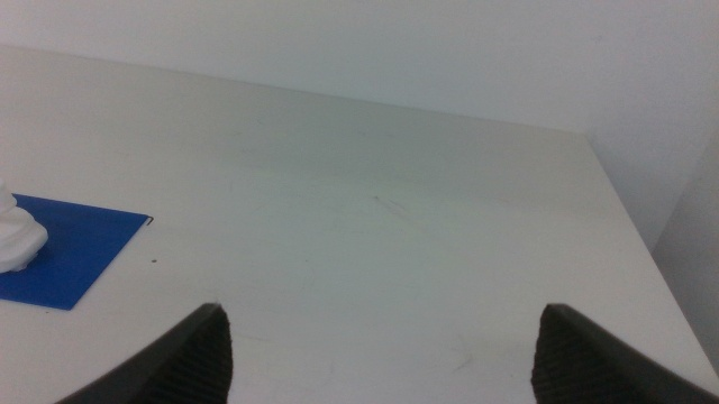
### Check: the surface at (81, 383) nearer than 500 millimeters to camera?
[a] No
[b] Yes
b

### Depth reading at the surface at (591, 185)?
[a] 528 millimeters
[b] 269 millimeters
a

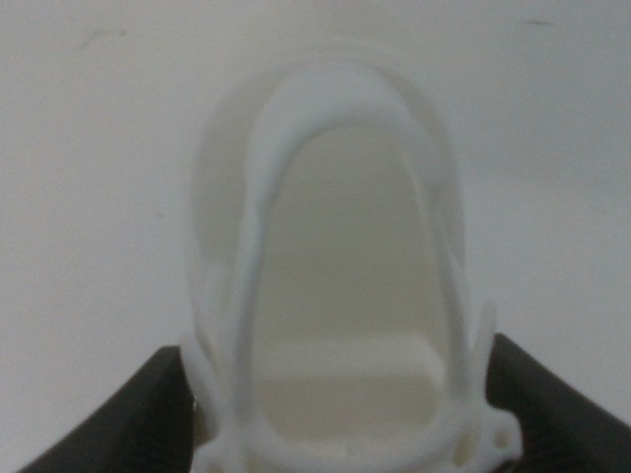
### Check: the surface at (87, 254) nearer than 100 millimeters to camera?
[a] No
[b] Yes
a

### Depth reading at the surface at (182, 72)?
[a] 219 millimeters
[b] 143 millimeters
a

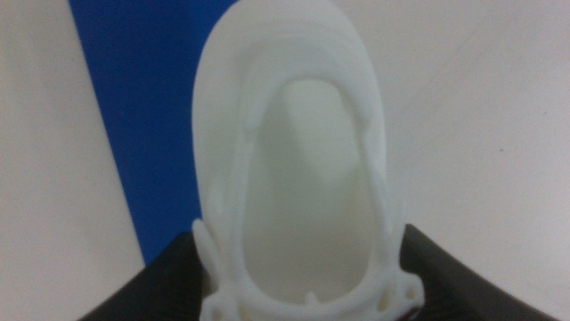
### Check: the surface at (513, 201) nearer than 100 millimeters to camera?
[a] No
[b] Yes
a

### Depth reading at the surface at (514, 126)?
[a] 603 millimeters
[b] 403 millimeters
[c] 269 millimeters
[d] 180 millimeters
d

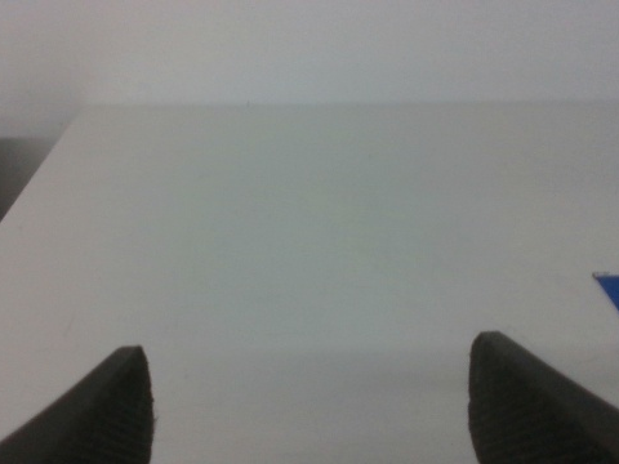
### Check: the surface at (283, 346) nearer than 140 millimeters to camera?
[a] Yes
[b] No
b

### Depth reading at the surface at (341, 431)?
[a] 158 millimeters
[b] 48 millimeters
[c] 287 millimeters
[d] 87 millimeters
c

